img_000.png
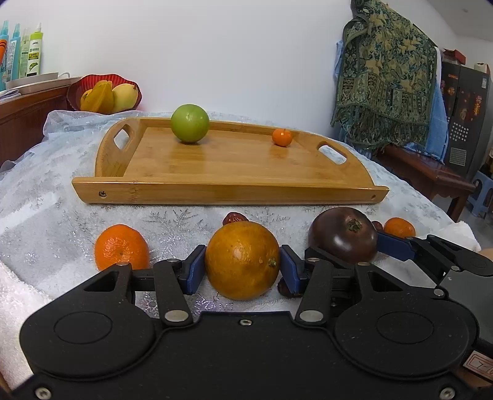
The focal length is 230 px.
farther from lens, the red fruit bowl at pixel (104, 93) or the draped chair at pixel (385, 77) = draped chair
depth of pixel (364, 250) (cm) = 16
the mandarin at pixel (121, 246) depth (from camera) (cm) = 13
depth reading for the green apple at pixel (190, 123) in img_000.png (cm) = 32
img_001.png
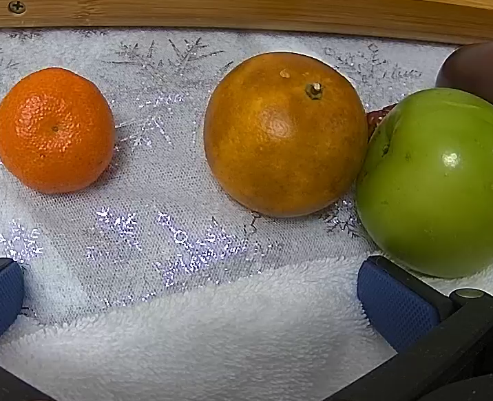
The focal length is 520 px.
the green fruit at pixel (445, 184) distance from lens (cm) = 14
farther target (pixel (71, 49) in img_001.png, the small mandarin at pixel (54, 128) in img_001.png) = pixel (71, 49) in img_001.png
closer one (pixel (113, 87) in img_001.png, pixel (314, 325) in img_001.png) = pixel (314, 325) in img_001.png
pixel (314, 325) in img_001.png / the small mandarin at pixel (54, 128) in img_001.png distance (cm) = 10
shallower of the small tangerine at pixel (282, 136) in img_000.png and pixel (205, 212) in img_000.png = pixel (205, 212) in img_000.png
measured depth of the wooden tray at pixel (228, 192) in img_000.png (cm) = 22
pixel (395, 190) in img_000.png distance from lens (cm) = 38
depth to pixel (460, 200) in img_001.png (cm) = 14
